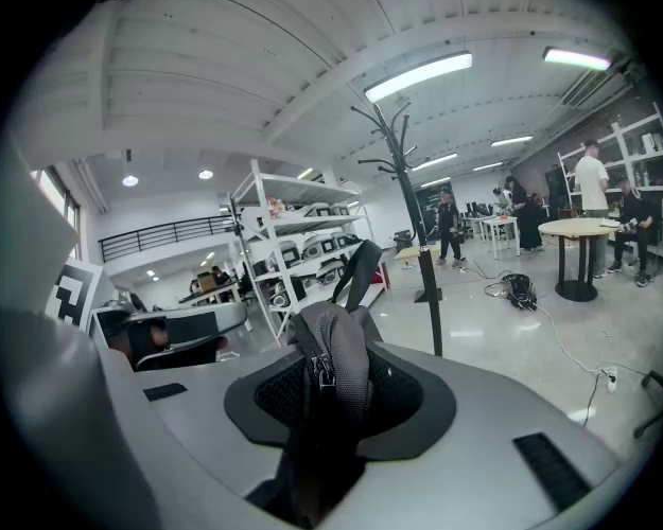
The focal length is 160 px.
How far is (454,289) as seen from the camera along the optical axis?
1.96 m

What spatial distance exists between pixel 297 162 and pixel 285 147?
0.35 m

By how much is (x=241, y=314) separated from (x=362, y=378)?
12.2 centimetres

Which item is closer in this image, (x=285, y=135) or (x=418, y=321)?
(x=418, y=321)

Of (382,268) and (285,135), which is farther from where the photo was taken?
(382,268)

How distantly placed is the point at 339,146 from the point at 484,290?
3.35m

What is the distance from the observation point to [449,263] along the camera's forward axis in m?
3.05

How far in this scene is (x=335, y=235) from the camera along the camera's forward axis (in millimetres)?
2170

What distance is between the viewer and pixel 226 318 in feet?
0.41

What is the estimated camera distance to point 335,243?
213.3 centimetres

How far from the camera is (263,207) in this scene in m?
1.16

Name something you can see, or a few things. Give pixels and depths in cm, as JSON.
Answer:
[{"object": "coat rack", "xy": [413, 207], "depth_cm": 63.6}]

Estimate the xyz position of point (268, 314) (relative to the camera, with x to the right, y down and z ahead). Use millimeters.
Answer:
(-670, 525, 1610)

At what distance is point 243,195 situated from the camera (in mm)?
1357

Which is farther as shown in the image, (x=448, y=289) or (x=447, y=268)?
(x=447, y=268)

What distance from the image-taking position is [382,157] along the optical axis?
3.31 metres

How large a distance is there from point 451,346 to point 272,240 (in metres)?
1.77

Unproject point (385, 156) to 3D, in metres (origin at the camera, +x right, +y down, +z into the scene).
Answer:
(1.282, -2.637, 3.293)
